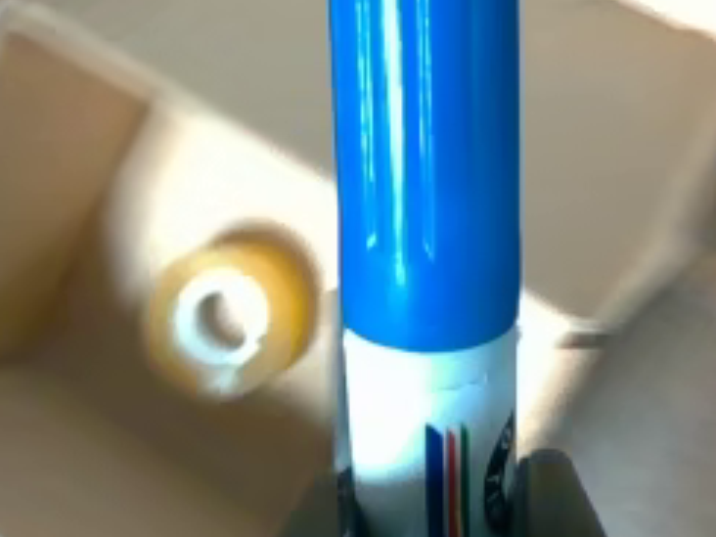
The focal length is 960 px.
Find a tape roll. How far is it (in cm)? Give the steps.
Location: (233, 297)
Edges: (148, 318), (315, 318)
Size in pixels = 315 - 148 = 167 px
Actual size ≈ 6.2 cm
Distance = focal length × actual size / size in pixels = 960 × 6.2 / 167 = 35.6 cm
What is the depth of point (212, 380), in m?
0.350
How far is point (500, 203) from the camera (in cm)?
7.5
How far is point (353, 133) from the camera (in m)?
0.074
